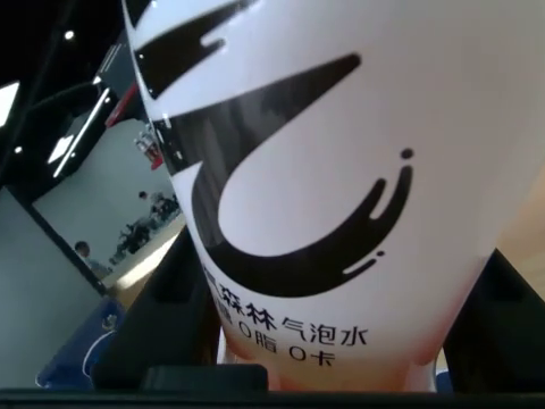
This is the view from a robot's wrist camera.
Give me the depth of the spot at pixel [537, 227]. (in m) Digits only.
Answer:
0.311
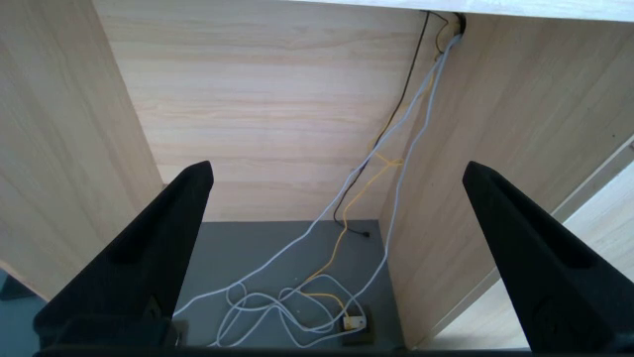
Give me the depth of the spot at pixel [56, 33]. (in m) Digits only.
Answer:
0.543
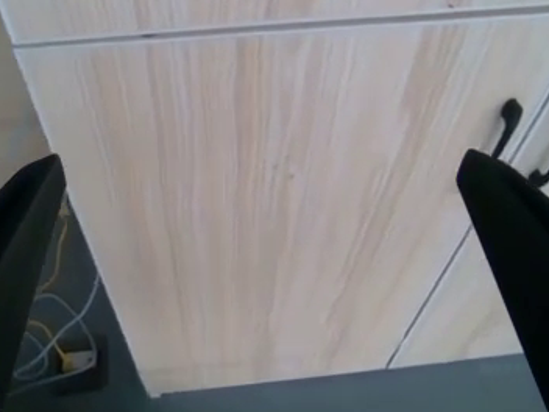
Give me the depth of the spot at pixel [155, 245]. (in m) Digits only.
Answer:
0.600
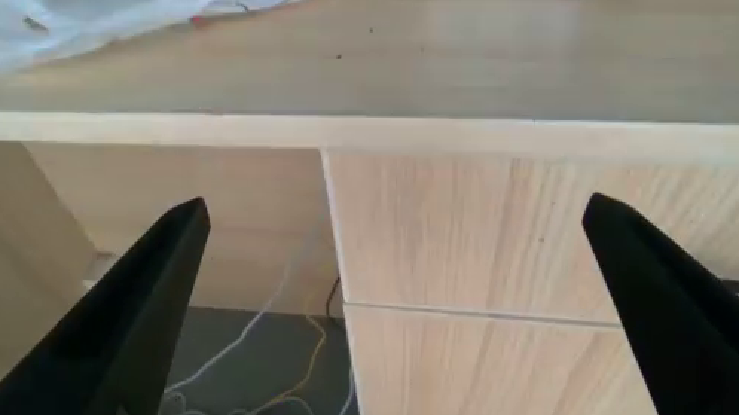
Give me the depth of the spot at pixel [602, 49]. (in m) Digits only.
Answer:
0.270
